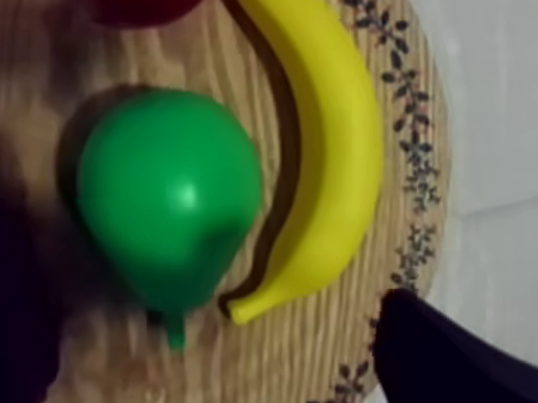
### For a two-finger grasp, how wide is the pear at column 169, row 203? In centimetres, please. Format: JSON
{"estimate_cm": 6.3}

### The pear at column 169, row 203 — depth? In centimetres, please. Format: JSON
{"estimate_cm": 17.1}

